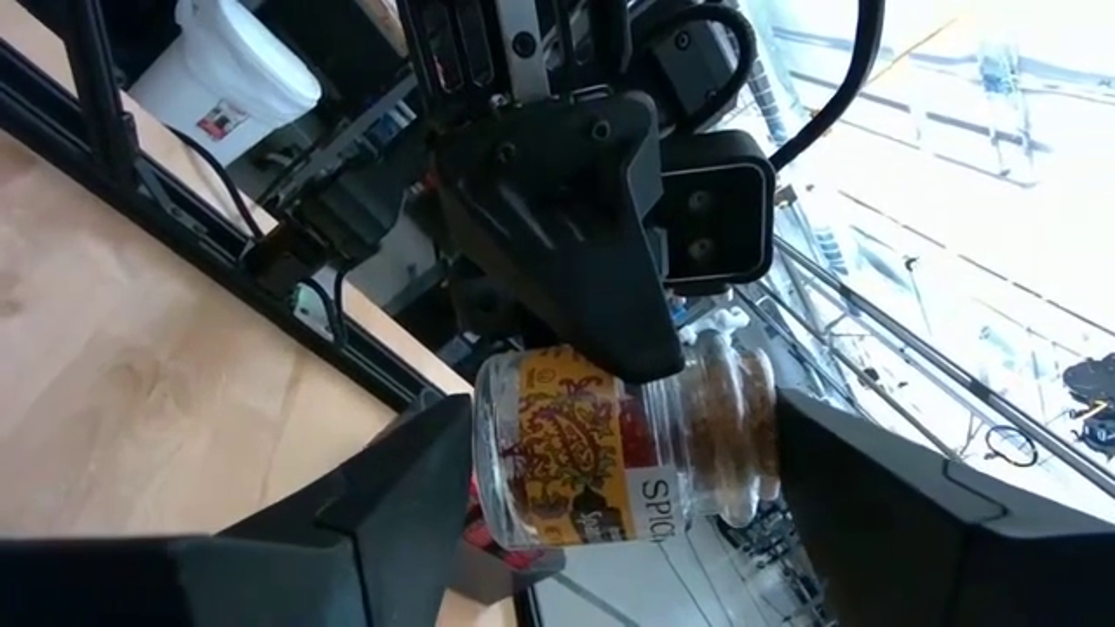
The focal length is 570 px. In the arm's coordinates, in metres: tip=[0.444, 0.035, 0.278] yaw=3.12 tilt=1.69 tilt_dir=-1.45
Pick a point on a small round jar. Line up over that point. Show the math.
Small round jar: pixel (614, 458)
Where the gripper would land: (616, 411)
Offset right in the image ≈ 0.002 m
Offset up in the image ≈ -0.011 m
Image right, in the arm's axes = (cos(yaw), sin(yaw)) = (cos(3.12), sin(3.12)) = (-1.000, 0.022)
Image up, in the arm's axes = (-sin(yaw), cos(yaw)) = (-0.022, -1.000)
Move = offset right × image right + offset up × image up = 0.002 × (-1.000, 0.022) + (-0.011) × (-0.022, -1.000) = (-0.002, 0.011) m
New position = tip + move = (0.444, 0.035) + (-0.002, 0.011) = (0.442, 0.046) m
Length of the move = √((-0.002)² + 0.011²) = 0.011 m
Lined up already (within 0.02 m)? 0.011 < 0.02, so yes
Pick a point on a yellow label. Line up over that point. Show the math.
Yellow label: pixel (570, 476)
Where the gripper would land: (616, 411)
Offset right in the image ≈ 0.000 m
Offset up in the image ≈ -0.010 m
Image right, in the arm's axes = (cos(yaw), sin(yaw)) = (cos(3.12), sin(3.12)) = (-1.000, 0.022)
Image up, in the arm's axes = (-sin(yaw), cos(yaw)) = (-0.022, -1.000)
Move = offset right × image right + offset up × image up = 0.000 × (-1.000, 0.022) + (-0.010) × (-0.022, -1.000) = (0.000, 0.010) m
New position = tip + move = (0.444, 0.035) + (0.000, 0.010) = (0.444, 0.045) m
Length of the move = √(0.000² + 0.010²) = 0.010 m
Lined up already (within 0.02 m)? 0.010 < 0.02, so yes
